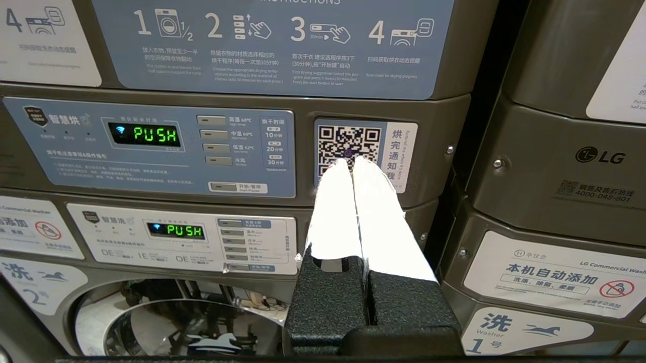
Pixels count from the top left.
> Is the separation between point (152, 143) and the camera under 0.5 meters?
Yep
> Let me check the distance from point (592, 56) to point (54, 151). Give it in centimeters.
51.1 centimeters
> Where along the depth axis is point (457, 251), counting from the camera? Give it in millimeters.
The depth is 427 millimeters.
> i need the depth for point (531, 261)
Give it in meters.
Around 0.382 meters.
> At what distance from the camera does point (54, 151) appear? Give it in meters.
Somewhere near 0.348 meters.
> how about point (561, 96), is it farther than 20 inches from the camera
Nope
